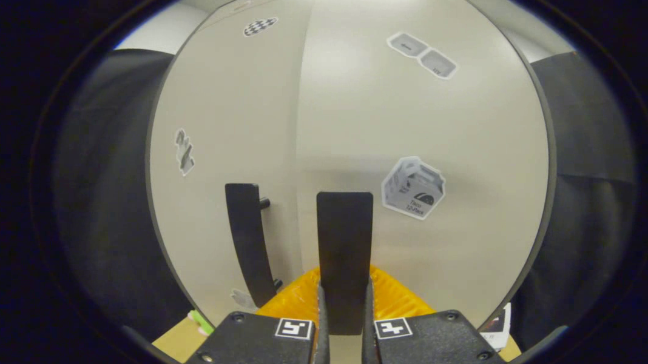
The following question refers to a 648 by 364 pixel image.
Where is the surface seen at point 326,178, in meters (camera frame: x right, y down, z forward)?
(0.001, -0.003, 0.139)

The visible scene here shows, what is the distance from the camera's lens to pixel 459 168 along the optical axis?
0.376 ft

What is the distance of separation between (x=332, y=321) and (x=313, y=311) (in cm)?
5.0

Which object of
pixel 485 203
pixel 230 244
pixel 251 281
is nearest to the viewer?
pixel 485 203

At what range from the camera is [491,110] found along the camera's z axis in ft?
0.332

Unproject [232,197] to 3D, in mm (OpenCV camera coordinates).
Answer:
(-69, 12, 133)

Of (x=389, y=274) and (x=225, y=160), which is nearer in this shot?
(x=389, y=274)

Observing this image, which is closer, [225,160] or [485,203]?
[485,203]

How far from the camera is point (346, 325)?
10.2 cm

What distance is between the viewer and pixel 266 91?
0.155 meters

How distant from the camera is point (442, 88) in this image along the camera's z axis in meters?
0.110

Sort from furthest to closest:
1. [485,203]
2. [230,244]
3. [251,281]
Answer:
[230,244], [251,281], [485,203]

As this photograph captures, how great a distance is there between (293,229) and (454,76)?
0.200 meters

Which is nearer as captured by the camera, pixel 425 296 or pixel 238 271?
pixel 425 296

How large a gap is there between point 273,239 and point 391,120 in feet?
0.494

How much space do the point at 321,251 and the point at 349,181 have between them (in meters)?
0.058

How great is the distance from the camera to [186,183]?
183 millimetres

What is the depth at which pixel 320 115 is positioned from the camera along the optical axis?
13.5cm

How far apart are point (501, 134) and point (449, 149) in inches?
2.21

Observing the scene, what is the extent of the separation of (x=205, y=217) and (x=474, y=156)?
258mm

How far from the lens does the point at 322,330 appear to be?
2.31 inches

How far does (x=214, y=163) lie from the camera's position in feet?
0.564

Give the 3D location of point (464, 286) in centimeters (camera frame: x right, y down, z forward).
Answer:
(13.1, 11.2, 12.3)
